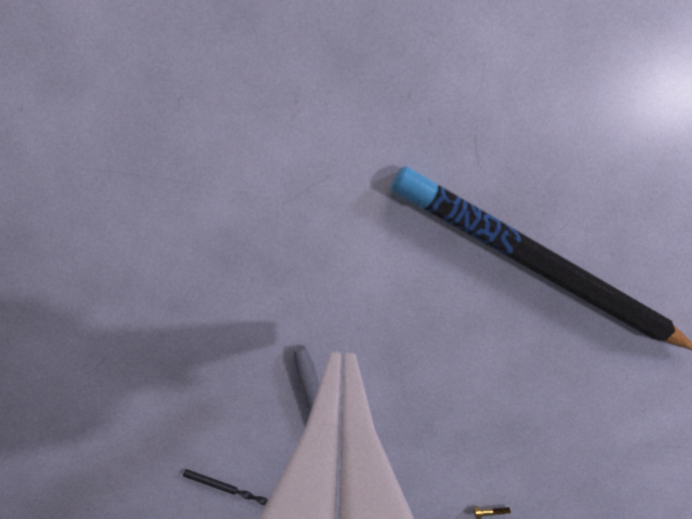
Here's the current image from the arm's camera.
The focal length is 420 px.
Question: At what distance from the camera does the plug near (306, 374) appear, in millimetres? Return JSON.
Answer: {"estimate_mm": 171}

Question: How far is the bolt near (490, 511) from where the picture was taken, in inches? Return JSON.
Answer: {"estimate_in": 8.0}

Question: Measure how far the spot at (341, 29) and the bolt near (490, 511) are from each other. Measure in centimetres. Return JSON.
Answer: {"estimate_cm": 21.8}

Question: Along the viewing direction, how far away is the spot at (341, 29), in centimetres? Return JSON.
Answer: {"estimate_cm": 13.4}

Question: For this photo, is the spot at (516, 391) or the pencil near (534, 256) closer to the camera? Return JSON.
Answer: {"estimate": "pencil near (534, 256)"}

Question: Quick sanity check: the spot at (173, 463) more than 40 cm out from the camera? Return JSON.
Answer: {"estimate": false}

